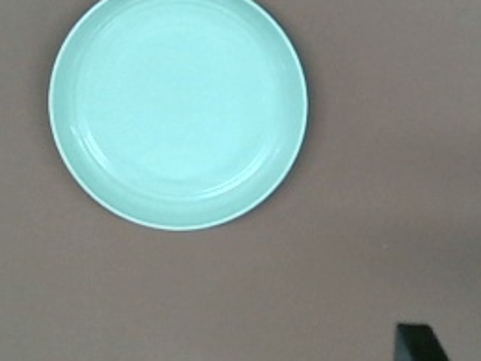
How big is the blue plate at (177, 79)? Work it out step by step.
True size ≈ 19.9 cm
Opposite edges: (87, 13), (268, 194)
Size in pixels = √((268 - 87)² + (194 - 13)²) = 256 px
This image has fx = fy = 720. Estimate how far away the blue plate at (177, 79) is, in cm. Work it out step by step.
Depth = focal length × true size / size in pixels = 720 × 19.9 / 256 = 56.0 cm
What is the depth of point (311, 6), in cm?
56.6
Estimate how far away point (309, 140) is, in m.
0.583
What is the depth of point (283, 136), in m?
0.567
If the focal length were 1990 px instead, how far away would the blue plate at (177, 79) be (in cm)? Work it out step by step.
Depth = focal length × true size / size in pixels = 1990 × 19.9 / 256 = 154.7 cm
